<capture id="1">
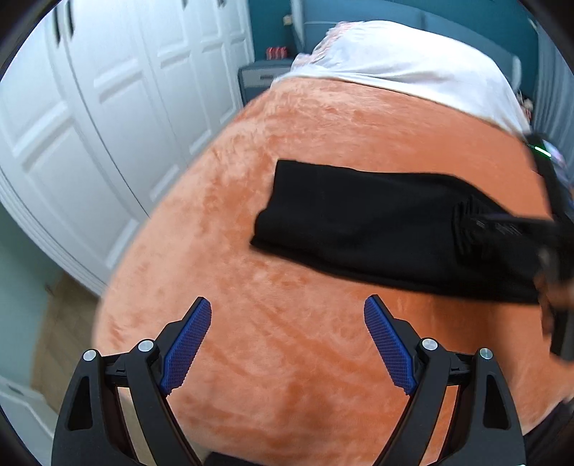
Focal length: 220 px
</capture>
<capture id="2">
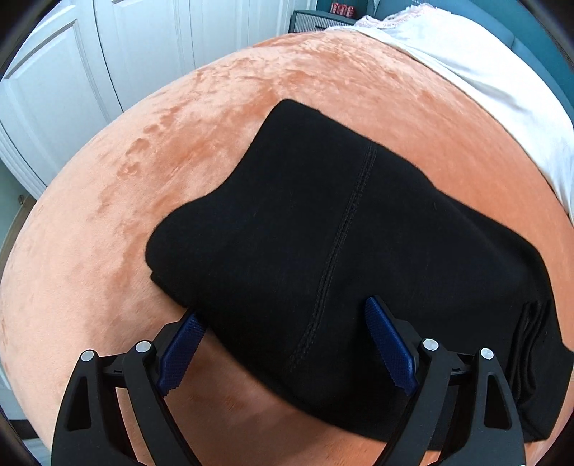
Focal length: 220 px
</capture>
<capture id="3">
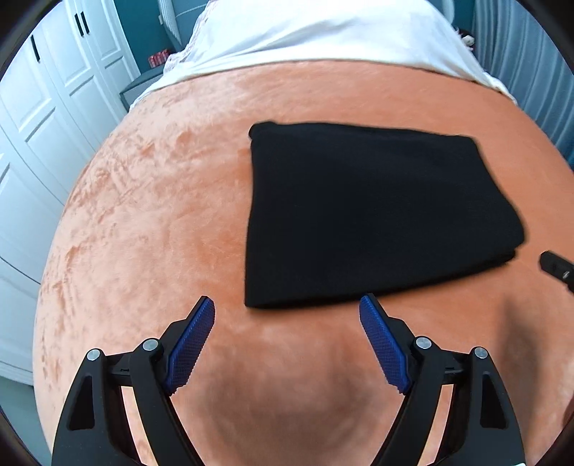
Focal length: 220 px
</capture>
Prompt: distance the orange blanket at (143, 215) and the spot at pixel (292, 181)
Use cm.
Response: about 20.5 centimetres

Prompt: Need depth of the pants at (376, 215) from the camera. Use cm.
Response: about 17.3 centimetres

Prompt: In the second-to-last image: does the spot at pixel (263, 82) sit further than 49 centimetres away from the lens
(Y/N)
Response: N

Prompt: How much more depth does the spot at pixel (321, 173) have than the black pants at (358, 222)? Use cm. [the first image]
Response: about 5.0 centimetres

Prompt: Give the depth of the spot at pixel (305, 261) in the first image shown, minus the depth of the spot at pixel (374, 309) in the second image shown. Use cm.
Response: 15.9 centimetres

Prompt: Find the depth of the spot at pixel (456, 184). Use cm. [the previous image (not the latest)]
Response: about 19.0 centimetres

